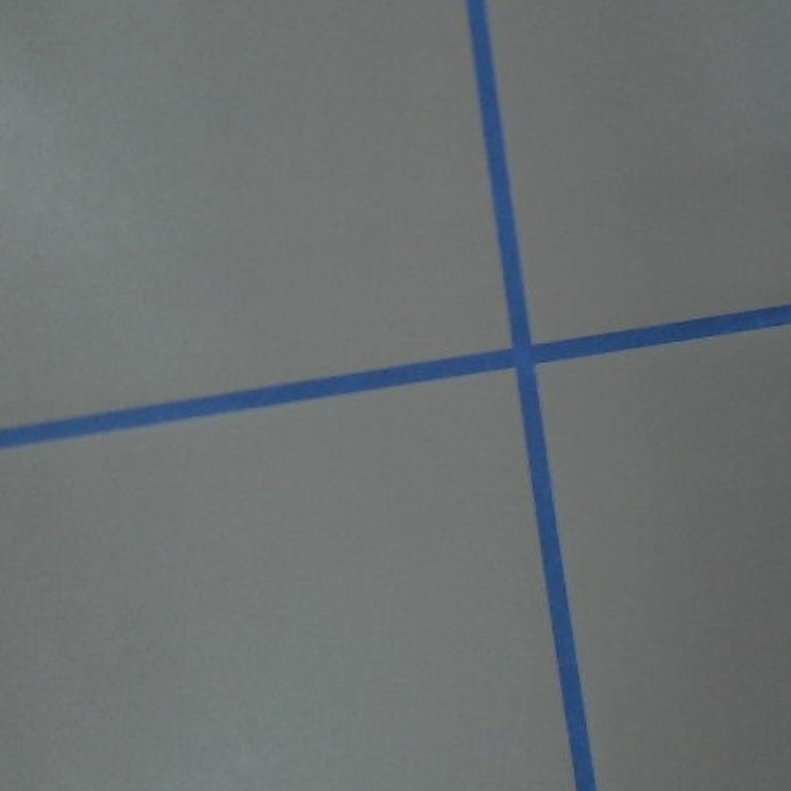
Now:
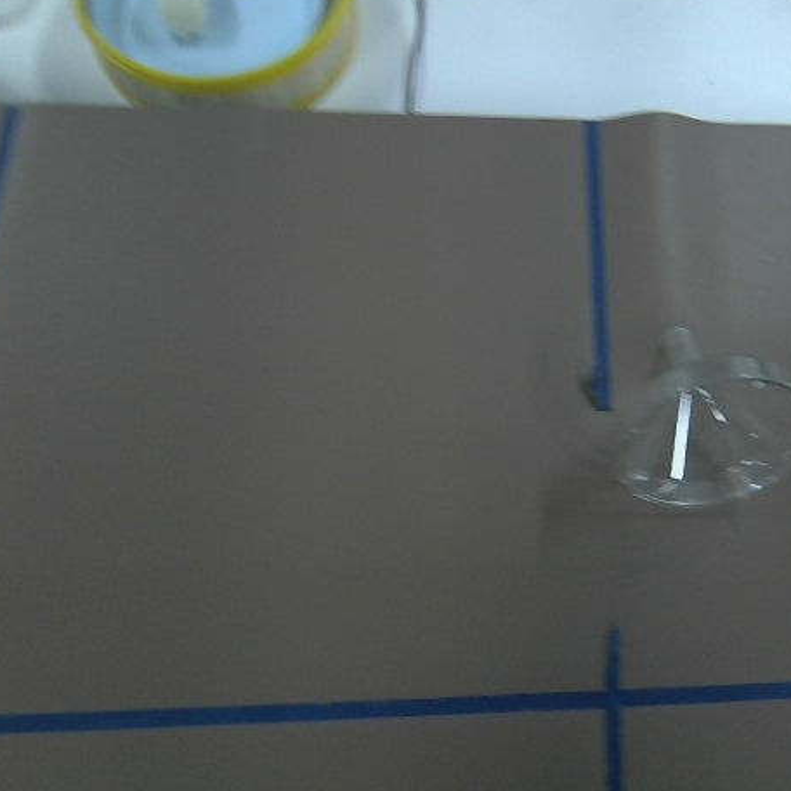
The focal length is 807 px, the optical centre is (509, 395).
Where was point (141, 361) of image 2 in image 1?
out of view
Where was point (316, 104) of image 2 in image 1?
out of view
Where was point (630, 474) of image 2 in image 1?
out of view
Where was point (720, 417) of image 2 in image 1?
out of view
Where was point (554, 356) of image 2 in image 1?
out of view
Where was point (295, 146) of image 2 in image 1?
out of view
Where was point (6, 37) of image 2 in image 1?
out of view
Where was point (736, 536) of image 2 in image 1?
out of view
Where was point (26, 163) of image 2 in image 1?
out of view
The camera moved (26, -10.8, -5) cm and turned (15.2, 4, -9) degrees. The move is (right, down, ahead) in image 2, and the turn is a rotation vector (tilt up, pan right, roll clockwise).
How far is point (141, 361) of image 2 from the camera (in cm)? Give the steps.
In image 1: out of view, so can't triangulate
Depth by eye ≈ 52.0 cm
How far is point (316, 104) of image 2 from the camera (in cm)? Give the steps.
In image 1: out of view, so can't triangulate
Depth by eye ≈ 64.8 cm
